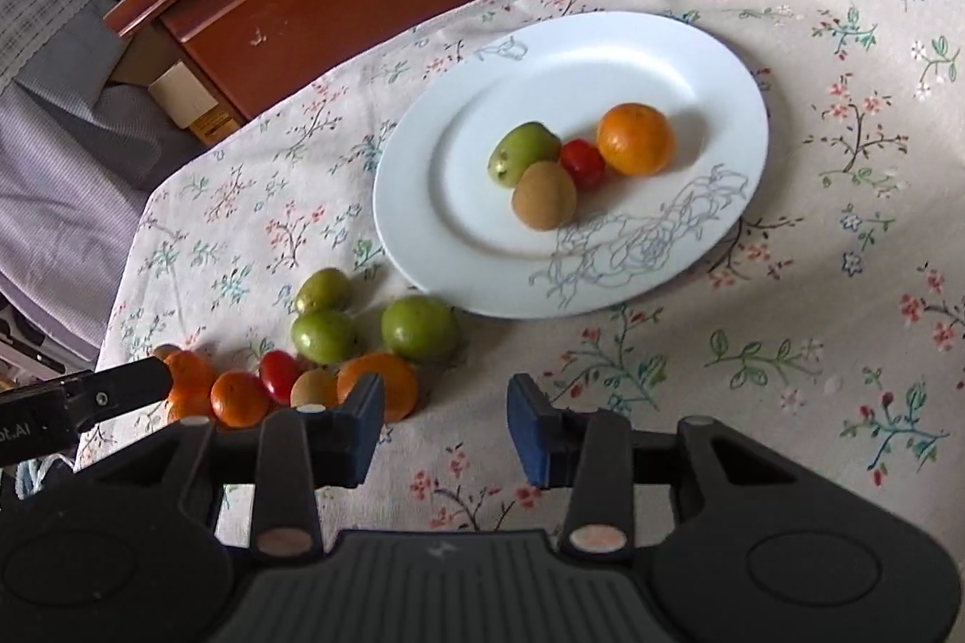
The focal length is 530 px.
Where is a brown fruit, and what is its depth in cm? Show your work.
Pixel: (544, 195)
Endpoints: (544, 160), (544, 231)
Size in the image = 231 - 160 = 71 px
Actual size ≈ 3.1 cm
Depth = focal length * actual size / size in the image = 530 * 3.1 / 71 = 23.1 cm
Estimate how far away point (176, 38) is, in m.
0.37
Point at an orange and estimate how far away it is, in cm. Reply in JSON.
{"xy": [635, 137], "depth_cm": 21.0}
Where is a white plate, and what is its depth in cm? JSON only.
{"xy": [418, 224], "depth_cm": 26.4}
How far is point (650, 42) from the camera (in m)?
0.26
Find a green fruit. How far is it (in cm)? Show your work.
Pixel: (523, 153)
Endpoints: (488, 173), (553, 134)
Size in the image = sqrt((553 - 488)^2 + (173 - 134)^2) = 76 px
Actual size ≈ 3.6 cm
Depth = focal length * actual size / size in the image = 530 * 3.6 / 76 = 25.1 cm
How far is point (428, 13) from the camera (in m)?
0.38
